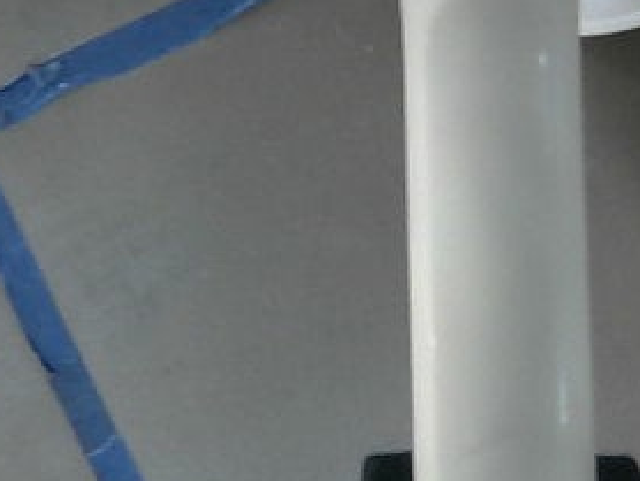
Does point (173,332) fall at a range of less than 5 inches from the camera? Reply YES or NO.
NO
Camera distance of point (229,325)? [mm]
252 millimetres
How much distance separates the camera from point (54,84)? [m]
0.242 metres
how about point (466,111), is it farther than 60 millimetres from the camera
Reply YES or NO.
YES
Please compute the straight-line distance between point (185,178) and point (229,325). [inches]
1.4 inches
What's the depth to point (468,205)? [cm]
13.5 centimetres
